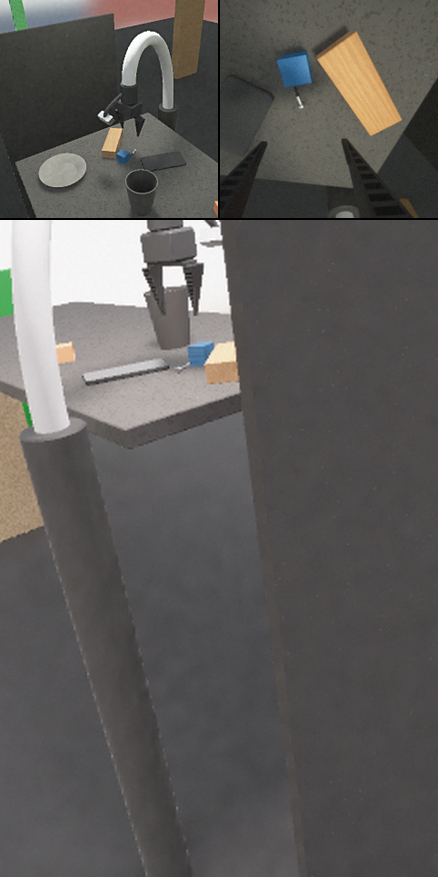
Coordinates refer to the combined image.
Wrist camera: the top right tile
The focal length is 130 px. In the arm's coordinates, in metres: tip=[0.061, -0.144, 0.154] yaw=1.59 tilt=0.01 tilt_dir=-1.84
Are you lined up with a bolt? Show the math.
Bolt: at (301, 103)
Going straight down, the gripper lands at: (308, 97)
Gap right in the image ≈ -0.012 m
Gap up in the image ≈ -0.007 m
Image right, in the arm's axes = (cos(yaw), sin(yaw)) = (cos(1.59), sin(1.59)) = (-0.019, 1.000)
Image up, in the arm's axes = (-sin(yaw), cos(yaw)) = (-1.000, -0.019)
Move = gap right * image right + gap up * image up = -0.012 * (-0.019, 1.000) + (-0.007) * (-1.000, -0.019) = (0.007, -0.012) m
Goal = tip + move = (0.061, -0.144) + (0.007, -0.012) = (0.068, -0.156) m
Distance to move = sqrt(0.007^2 + (-0.012)^2) = 0.014 m
Lined up (within 0.02 m)? 0.014 < 0.02, so yes
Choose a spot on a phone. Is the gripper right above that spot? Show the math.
Phone: at (237, 115)
Going straight down, the gripper lands at: (308, 97)
Gap right in the image ≈ -0.115 m
Gap up in the image ≈ -0.026 m
Image right, in the arm's axes = (cos(yaw), sin(yaw)) = (cos(1.59), sin(1.59)) = (-0.019, 1.000)
Image up, in the arm's axes = (-sin(yaw), cos(yaw)) = (-1.000, -0.019)
Move = gap right * image right + gap up * image up = -0.115 * (-0.019, 1.000) + (-0.026) * (-1.000, -0.019) = (0.028, -0.115) m
Goal = tip + move = (0.061, -0.144) + (0.028, -0.115) = (0.089, -0.259) m
Distance to move = sqrt(0.028^2 + (-0.115)^2) = 0.118 m
Lined up (within 0.02 m)? 0.118 >= 0.02, so no
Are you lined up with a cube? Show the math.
Cube: at (295, 69)
Going straight down, the gripper lands at: (308, 97)
Gap right in the image ≈ -0.012 m
Gap up in the image ≈ 0.054 m
Image right, in the arm's axes = (cos(yaw), sin(yaw)) = (cos(1.59), sin(1.59)) = (-0.019, 1.000)
Image up, in the arm's axes = (-sin(yaw), cos(yaw)) = (-1.000, -0.019)
Move = gap right * image right + gap up * image up = -0.012 * (-0.019, 1.000) + 0.054 * (-1.000, -0.019) = (-0.054, -0.013) m
Goal = tip + move = (0.061, -0.144) + (-0.054, -0.013) = (0.007, -0.157) m
Distance to move = sqrt((-0.054)^2 + (-0.013)^2) = 0.056 m
Lined up (within 0.02 m)? 0.056 >= 0.02, so no
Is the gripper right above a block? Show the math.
Block: at (359, 83)
Going straight down, the gripper lands at: (308, 97)
Gap right in the image ≈ 0.068 m
Gap up in the image ≈ 0.035 m
Image right, in the arm's axes = (cos(yaw), sin(yaw)) = (cos(1.59), sin(1.59)) = (-0.019, 1.000)
Image up, in the arm's axes = (-sin(yaw), cos(yaw)) = (-1.000, -0.019)
Move = gap right * image right + gap up * image up = 0.068 * (-0.019, 1.000) + 0.035 * (-1.000, -0.019) = (-0.036, 0.067) m
Goal = tip + move = (0.061, -0.144) + (-0.036, 0.067) = (0.025, -0.077) m
Distance to move = sqrt((-0.036)^2 + 0.067^2) = 0.076 m
Lined up (within 0.02 m)? 0.076 >= 0.02, so no
